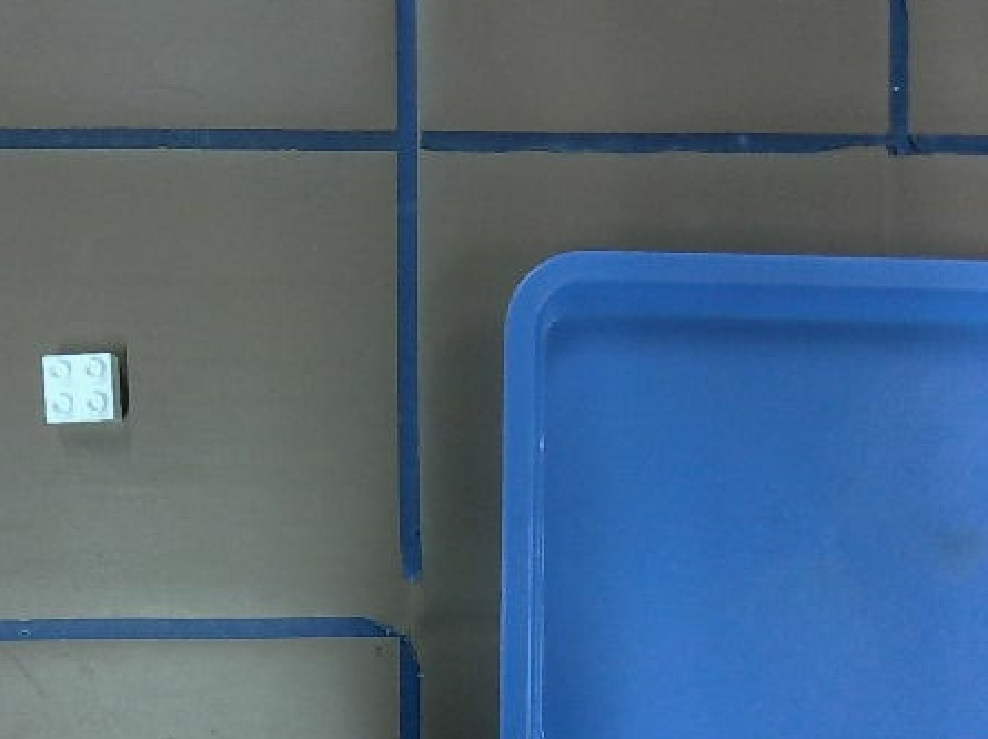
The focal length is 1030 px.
1. Please compute the straight-line distance between the tray at x=784, y=502 and the white block at x=78, y=382.
About 34.9 cm.
2. narrower than 7.5 cm, the white block at x=78, y=382? Answer yes or no.
yes
